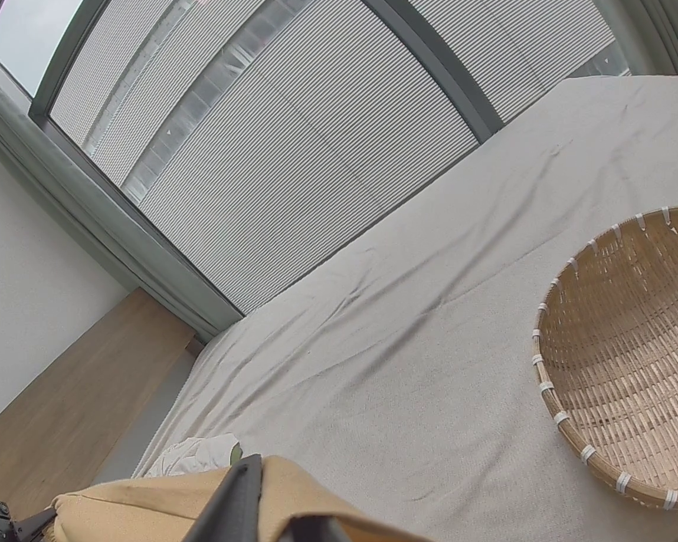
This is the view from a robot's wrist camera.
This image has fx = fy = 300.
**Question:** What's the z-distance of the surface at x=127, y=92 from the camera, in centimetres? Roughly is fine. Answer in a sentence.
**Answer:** From the viewpoint of this photo, the surface at x=127, y=92 is 106cm away.

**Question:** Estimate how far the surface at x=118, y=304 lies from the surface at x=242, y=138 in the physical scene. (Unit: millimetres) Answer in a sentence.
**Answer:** distance from the surface at x=242, y=138 to the surface at x=118, y=304 is roughly 935mm

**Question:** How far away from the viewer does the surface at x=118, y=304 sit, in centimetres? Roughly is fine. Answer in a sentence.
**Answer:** The z-distance from the camera to the surface at x=118, y=304 is 116cm.

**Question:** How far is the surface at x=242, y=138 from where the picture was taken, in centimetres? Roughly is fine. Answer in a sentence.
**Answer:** The distance from the camera to the surface at x=242, y=138 is 116cm.

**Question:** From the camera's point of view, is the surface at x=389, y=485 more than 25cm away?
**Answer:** Yep

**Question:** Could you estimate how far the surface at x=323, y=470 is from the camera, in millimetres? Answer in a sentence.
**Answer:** From where the picture was taken, the surface at x=323, y=470 is about 397mm away.

